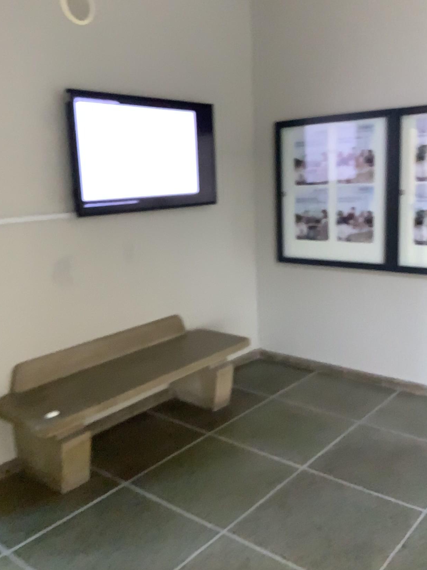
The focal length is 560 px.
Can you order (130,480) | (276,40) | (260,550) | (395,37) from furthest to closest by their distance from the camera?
1. (276,40)
2. (395,37)
3. (130,480)
4. (260,550)

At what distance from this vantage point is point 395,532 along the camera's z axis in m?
2.55

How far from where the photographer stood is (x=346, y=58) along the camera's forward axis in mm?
3937

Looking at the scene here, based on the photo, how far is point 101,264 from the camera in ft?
11.8

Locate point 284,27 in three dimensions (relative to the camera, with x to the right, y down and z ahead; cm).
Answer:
(54, -198, 423)

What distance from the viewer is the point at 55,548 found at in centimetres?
254

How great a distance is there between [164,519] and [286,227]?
2498 mm

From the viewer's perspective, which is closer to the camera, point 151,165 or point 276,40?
point 151,165

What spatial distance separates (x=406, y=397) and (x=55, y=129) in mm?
2926

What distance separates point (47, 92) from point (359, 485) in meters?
2.73

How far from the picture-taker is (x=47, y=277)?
328 centimetres

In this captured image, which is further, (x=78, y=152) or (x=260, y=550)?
(x=78, y=152)

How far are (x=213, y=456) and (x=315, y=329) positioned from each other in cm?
165

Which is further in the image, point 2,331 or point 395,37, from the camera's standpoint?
point 395,37

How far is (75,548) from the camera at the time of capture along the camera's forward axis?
8.32ft

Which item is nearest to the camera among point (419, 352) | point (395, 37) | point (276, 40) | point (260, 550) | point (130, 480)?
point (260, 550)

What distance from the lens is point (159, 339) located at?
391cm

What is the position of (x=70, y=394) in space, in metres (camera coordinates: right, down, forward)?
(-0.77, 0.59, 3.06)

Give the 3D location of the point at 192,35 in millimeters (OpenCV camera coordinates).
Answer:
(-149, -1798, 3978)

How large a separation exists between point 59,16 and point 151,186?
1.15 meters

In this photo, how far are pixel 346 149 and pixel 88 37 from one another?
1949 mm

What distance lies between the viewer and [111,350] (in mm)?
3656

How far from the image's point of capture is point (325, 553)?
2437 mm
